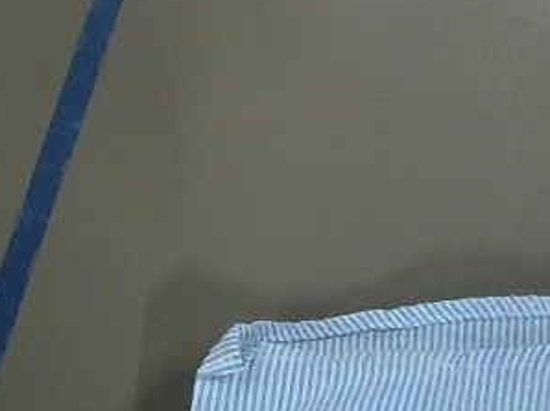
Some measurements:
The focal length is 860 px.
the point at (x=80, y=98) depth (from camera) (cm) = 29
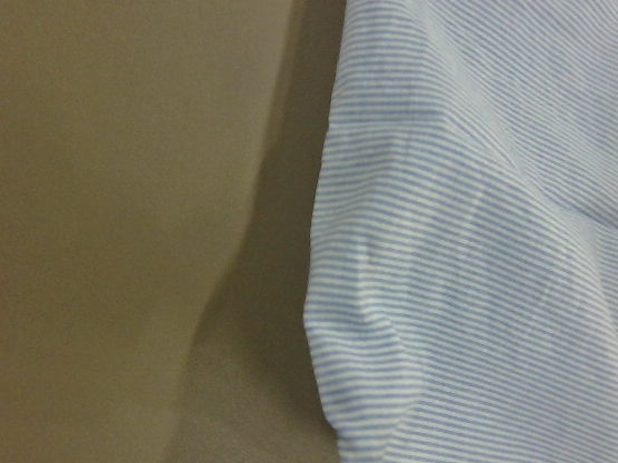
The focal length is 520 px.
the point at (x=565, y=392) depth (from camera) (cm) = 20
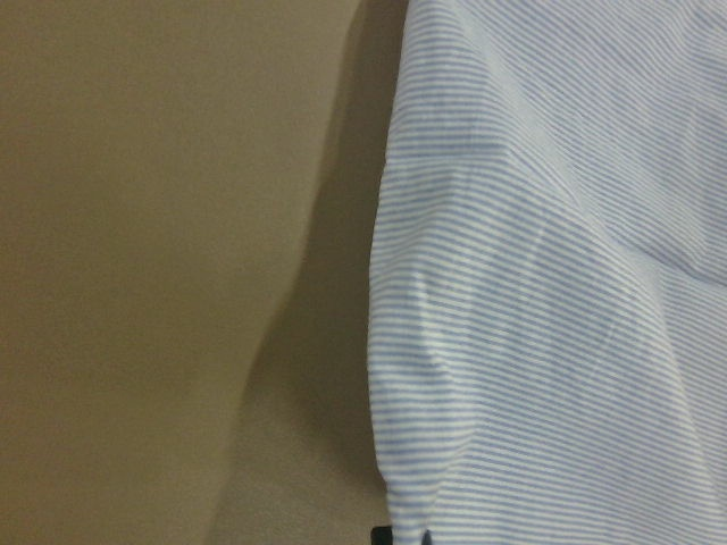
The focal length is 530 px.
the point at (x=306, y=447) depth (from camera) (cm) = 18
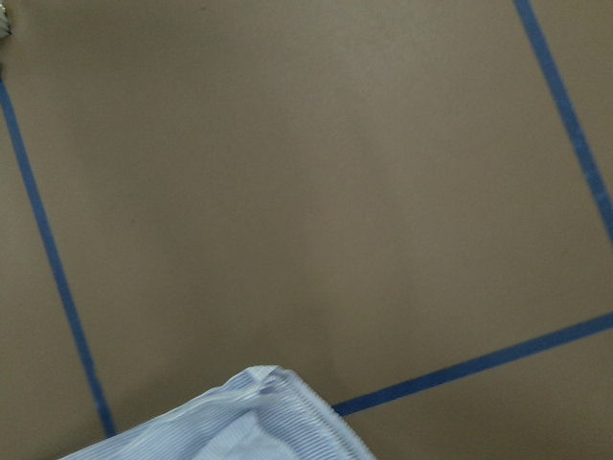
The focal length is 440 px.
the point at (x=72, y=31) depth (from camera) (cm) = 36
